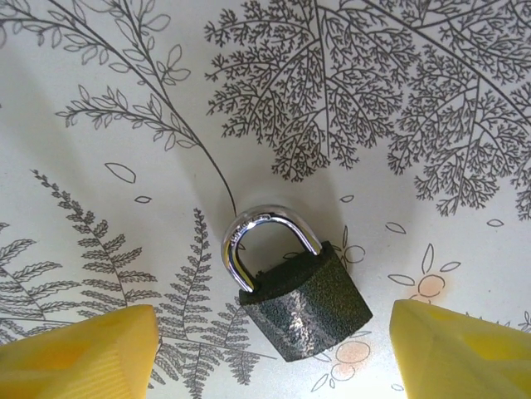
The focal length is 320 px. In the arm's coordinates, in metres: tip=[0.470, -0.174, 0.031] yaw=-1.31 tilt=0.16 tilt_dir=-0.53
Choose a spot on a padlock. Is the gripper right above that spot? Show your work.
Padlock: at (307, 305)
Where the gripper would land: (274, 318)
Gap right in the picture ≈ 0.010 m
Gap up in the picture ≈ 0.005 m
Picture right, in the arm's axes = (cos(yaw), sin(yaw)) = (cos(-1.31), sin(-1.31)) = (0.258, -0.966)
Picture up, in the arm's axes = (-sin(yaw), cos(yaw)) = (0.966, 0.258)
Move = gap right × picture right + gap up × picture up = 0.010 × (0.258, -0.966) + 0.005 × (0.966, 0.258) = (0.007, -0.008) m
Target = tip + move = (0.470, -0.174) + (0.007, -0.008) = (0.477, -0.182) m
Length of the move = √(0.007² + (-0.008)²) = 0.011 m
Lined up (within 0.02 m)? 0.011 < 0.02, so yes
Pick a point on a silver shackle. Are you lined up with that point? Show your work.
Silver shackle: at (264, 214)
Where the gripper would land: (274, 318)
Gap right in the picture ≈ -0.001 m
Gap up in the picture ≈ 0.029 m
Picture right, in the arm's axes = (cos(yaw), sin(yaw)) = (cos(-1.31), sin(-1.31)) = (0.258, -0.966)
Picture up, in the arm's axes = (-sin(yaw), cos(yaw)) = (0.966, 0.258)
Move = gap right × picture right + gap up × picture up = -0.001 × (0.258, -0.966) + 0.029 × (0.966, 0.258) = (0.028, 0.008) m
Target = tip + move = (0.470, -0.174) + (0.028, 0.008) = (0.498, -0.166) m
Length of the move = √(0.028² + 0.008²) = 0.029 m
Lined up (within 0.02 m)? 0.029 ≥ 0.02, so no
